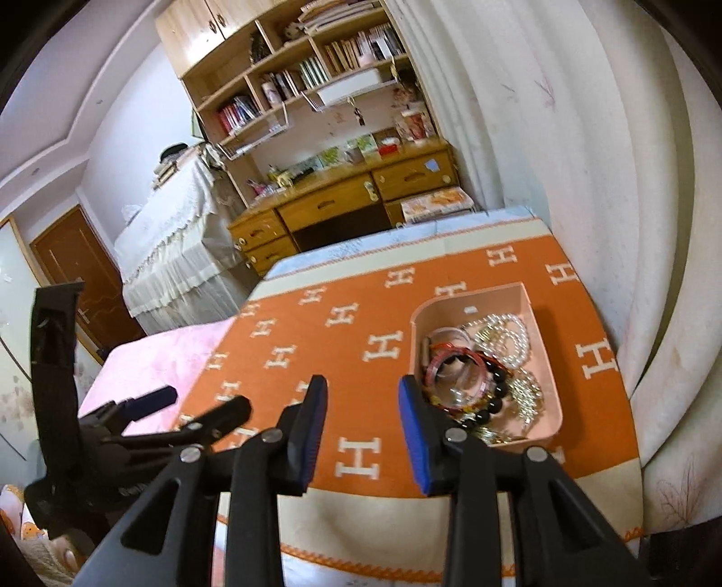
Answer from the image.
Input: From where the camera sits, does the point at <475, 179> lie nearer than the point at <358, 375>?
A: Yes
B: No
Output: B
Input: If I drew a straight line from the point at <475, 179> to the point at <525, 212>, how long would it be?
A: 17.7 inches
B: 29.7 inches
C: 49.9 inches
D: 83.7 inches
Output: A
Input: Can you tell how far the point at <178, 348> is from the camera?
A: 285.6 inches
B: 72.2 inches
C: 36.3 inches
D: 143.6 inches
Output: C
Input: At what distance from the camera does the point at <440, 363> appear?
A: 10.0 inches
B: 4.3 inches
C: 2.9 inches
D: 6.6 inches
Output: A
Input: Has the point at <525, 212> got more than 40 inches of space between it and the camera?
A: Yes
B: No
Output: B
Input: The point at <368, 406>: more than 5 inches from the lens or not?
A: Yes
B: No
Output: A
